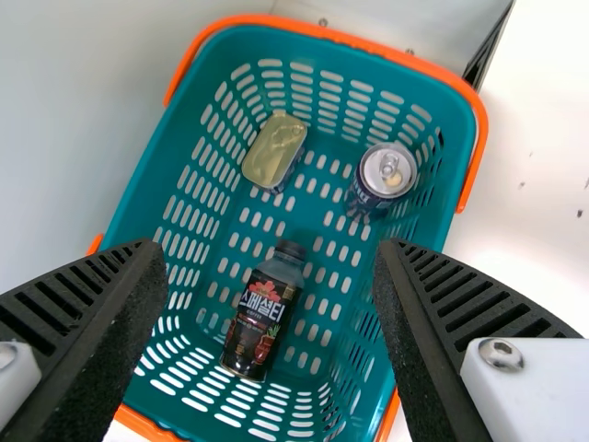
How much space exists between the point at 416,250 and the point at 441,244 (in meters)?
0.179

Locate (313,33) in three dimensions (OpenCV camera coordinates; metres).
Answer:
(0.018, -0.171, 0.336)

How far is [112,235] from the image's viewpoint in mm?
289

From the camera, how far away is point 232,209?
0.485m

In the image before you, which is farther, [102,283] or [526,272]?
[526,272]

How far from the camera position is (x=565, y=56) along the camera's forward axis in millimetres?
362

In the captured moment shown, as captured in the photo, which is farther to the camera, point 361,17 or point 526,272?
point 361,17

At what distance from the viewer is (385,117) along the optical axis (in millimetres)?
401

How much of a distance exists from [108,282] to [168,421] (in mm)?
253

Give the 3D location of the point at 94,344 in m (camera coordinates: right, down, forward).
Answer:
(-0.041, 0.027, 0.073)

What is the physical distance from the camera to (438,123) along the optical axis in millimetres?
346

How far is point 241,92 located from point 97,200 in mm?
196

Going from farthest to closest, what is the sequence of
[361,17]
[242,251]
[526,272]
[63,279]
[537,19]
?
[361,17], [242,251], [537,19], [526,272], [63,279]

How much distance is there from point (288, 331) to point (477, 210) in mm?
269

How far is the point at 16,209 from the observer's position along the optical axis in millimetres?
310

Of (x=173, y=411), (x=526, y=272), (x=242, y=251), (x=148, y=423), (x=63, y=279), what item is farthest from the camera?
(x=242, y=251)

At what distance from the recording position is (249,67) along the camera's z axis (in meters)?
0.380

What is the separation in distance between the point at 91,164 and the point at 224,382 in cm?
26.8

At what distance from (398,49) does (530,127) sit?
25.0 centimetres

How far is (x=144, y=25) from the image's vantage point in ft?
1.151

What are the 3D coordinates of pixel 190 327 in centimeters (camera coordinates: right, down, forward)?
(-13.5, 14.6, 46.8)

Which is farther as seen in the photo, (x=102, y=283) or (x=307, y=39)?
(x=307, y=39)

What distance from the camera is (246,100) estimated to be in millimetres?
417
